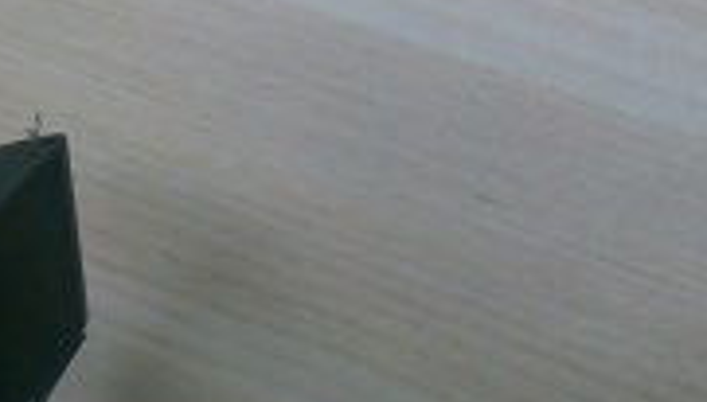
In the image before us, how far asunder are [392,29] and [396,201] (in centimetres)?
2.6

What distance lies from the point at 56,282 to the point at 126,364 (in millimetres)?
26

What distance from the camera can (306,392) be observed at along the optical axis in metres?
0.104

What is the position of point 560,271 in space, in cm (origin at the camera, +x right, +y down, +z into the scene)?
(2.6, 0.9, 10.5)

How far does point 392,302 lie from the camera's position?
10.7 centimetres

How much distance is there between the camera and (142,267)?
0.112 m

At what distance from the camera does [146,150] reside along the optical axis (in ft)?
0.386

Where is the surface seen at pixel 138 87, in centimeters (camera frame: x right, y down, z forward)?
(-3.0, -1.6, 12.1)

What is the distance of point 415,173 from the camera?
11.2 centimetres

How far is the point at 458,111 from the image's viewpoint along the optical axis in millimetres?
115

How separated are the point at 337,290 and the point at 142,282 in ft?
0.082

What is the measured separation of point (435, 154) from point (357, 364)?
2.9 centimetres

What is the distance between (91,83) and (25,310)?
0.051 metres

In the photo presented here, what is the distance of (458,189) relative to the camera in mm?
111

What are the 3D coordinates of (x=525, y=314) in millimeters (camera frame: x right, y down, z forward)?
(21, 14, 104)

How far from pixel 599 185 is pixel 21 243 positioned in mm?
69

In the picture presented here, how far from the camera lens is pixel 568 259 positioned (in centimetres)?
10.6

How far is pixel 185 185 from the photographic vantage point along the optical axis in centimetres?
11.5
